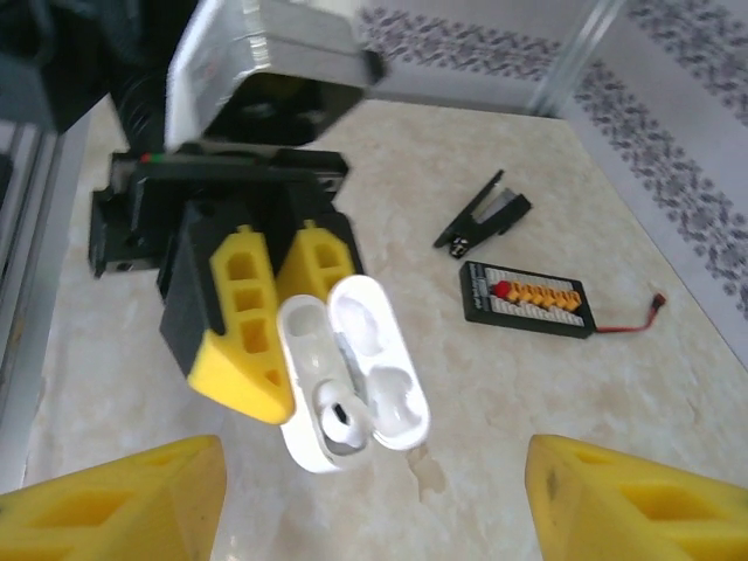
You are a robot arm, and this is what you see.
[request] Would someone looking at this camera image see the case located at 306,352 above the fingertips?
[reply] yes
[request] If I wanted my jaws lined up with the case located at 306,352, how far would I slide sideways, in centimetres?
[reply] 2.3 cm left
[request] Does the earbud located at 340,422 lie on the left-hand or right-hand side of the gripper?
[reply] left
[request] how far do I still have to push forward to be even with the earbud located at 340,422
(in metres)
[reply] 0.040 m
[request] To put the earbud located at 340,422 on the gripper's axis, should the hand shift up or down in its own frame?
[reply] down
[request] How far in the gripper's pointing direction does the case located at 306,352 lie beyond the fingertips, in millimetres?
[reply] 60 mm
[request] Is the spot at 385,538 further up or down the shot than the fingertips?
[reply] down
